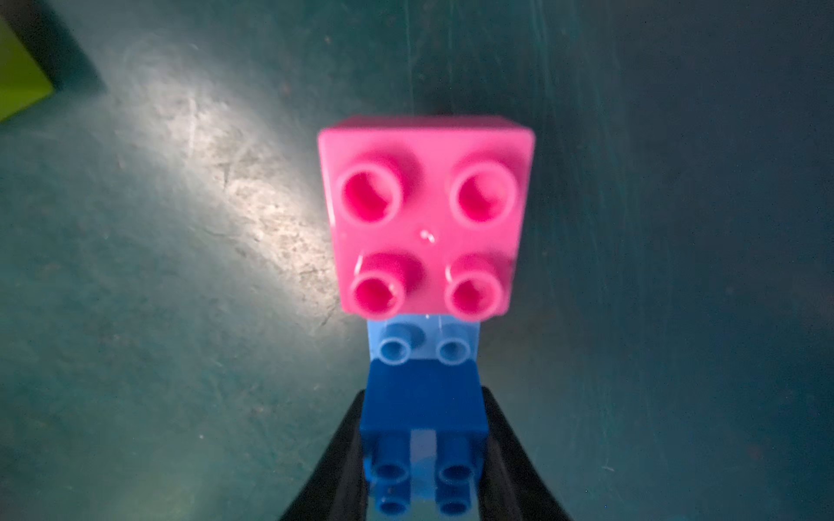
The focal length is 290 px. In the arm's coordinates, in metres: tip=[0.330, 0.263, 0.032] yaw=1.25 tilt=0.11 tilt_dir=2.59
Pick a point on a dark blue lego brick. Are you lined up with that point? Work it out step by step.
Dark blue lego brick: at (406, 438)
Going straight down, the gripper lands at: (430, 423)
Offset right in the image ≈ -0.007 m
Offset up in the image ≈ 0.019 m (measured in the arm's xy plane; from this camera angle, the point appears below the landing spot)
Image right, in the arm's axes = (cos(yaw), sin(yaw)) = (cos(1.25), sin(1.25)) = (0.315, 0.949)
Image up, in the arm's axes = (-sin(yaw), cos(yaw)) = (-0.949, 0.315)
Move = offset right × image right + offset up × image up = -0.007 × (0.315, 0.949) + 0.019 × (-0.949, 0.315) = (-0.020, -0.001) m
Target = tip + move = (0.330, 0.263) + (-0.020, -0.001) = (0.310, 0.262) m
Distance to move = √((-0.020)² + (-0.001)²) = 0.02002 m
Lined up (within 0.02 m)? 0.02002 ≥ 0.02, so no
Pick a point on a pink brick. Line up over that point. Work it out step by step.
Pink brick: at (427, 181)
Going straight down, the gripper lands at: (430, 423)
Offset right in the image ≈ -0.003 m
Offset up in the image ≈ 0.074 m
Image right, in the arm's axes = (cos(yaw), sin(yaw)) = (cos(1.25), sin(1.25)) = (0.315, 0.949)
Image up, in the arm's axes = (-sin(yaw), cos(yaw)) = (-0.949, 0.315)
Move = offset right × image right + offset up × image up = -0.003 × (0.315, 0.949) + 0.074 × (-0.949, 0.315) = (-0.071, 0.020) m
Target = tip + move = (0.330, 0.263) + (-0.071, 0.020) = (0.259, 0.283) m
Distance to move = √((-0.071)² + 0.020²) = 0.074 m
Lined up before the move (within 0.02 m)? 0.074 ≥ 0.02, so no
